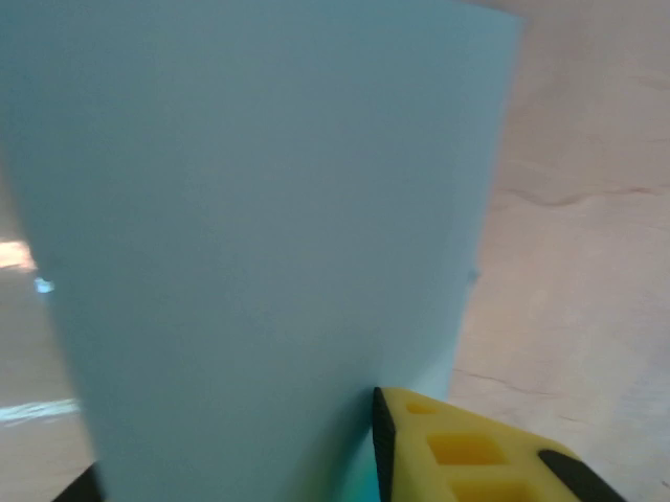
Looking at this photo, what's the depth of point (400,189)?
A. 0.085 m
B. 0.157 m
A.
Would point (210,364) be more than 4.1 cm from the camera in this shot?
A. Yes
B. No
A.
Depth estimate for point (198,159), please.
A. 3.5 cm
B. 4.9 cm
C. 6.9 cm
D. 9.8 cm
C.
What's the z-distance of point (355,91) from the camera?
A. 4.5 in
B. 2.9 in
B.
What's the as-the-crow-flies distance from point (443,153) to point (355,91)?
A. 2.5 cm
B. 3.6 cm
A.
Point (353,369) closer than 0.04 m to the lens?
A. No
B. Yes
A.
